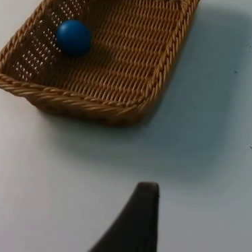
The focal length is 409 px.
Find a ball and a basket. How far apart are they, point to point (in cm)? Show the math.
Ball: at (74, 37), depth ≈ 50.8 cm
Basket: at (69, 97), depth ≈ 41.7 cm
Difference in the image plane ≈ 7.7 cm
Depth difference = 50.8 - 41.7 = 9.1 cm
Total distance = sqrt(difference in the image plane^2 + depth difference^2) = sqrt(7.7^2 + 9.1^2) = 11.9 cm
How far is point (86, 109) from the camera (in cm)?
40.9
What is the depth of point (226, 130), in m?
0.48
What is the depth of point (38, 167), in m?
0.43
